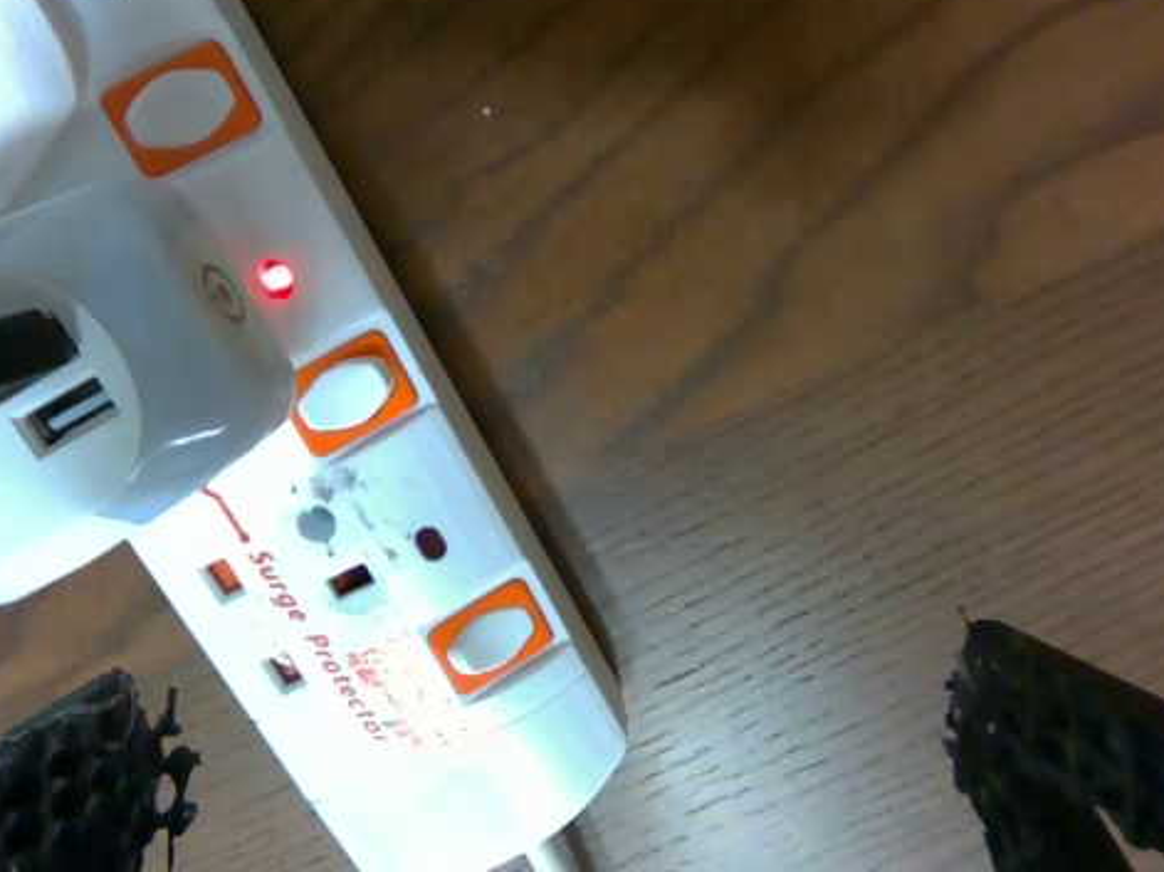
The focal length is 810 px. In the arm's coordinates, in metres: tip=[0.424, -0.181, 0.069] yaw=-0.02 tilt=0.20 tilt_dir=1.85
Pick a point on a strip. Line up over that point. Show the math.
Strip: at (406, 552)
Where the gripper would land: (543, 498)
Gap right in the image ≈ -0.024 m
Gap up in the image ≈ -0.002 m
Image right, in the arm's axes = (cos(yaw), sin(yaw)) = (cos(-0.02), sin(-0.02)) = (1.000, -0.020)
Image up, in the arm's axes = (-sin(yaw), cos(yaw)) = (0.020, 1.000)
Move = gap right * image right + gap up * image up = -0.024 * (1.000, -0.020) + (-0.002) * (0.020, 1.000) = (-0.024, -0.002) m
New position = tip + move = (0.424, -0.181) + (-0.024, -0.002) = (0.400, -0.183) m
Length of the move = sqrt((-0.024)^2 + (-0.002)^2) = 0.024 m
Already lined up (within 0.02 m)? 0.024 >= 0.02, so no
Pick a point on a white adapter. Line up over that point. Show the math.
White adapter: at (60, 453)
Where the gripper would land: (543, 498)
Gap right in the image ≈ -0.066 m
Gap up in the image ≈ 0.026 m
Image right, in the arm's axes = (cos(yaw), sin(yaw)) = (cos(-0.02), sin(-0.02)) = (1.000, -0.020)
Image up, in the arm's axes = (-sin(yaw), cos(yaw)) = (0.020, 1.000)
Move = gap right * image right + gap up * image up = -0.066 * (1.000, -0.020) + 0.026 * (0.020, 1.000) = (-0.065, 0.027) m
New position = tip + move = (0.424, -0.181) + (-0.065, 0.027) = (0.359, -0.154) m
Length of the move = sqrt((-0.065)^2 + 0.027^2) = 0.070 m
Already lined up (within 0.02 m)? 0.070 >= 0.02, so no
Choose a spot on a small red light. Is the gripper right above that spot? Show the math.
Small red light: at (273, 280)
Where the gripper would land: (543, 498)
Gap right in the image ≈ -0.046 m
Gap up in the image ≈ 0.047 m
Image right, in the arm's axes = (cos(yaw), sin(yaw)) = (cos(-0.02), sin(-0.02)) = (1.000, -0.020)
Image up, in the arm's axes = (-sin(yaw), cos(yaw)) = (0.020, 1.000)
Move = gap right * image right + gap up * image up = -0.046 * (1.000, -0.020) + 0.047 * (0.020, 1.000) = (-0.045, 0.048) m
New position = tip + move = (0.424, -0.181) + (-0.045, 0.048) = (0.379, -0.133) m
Length of the move = sqrt((-0.045)^2 + 0.048^2) = 0.066 m
Lined up (within 0.02 m)? 0.066 >= 0.02, so no
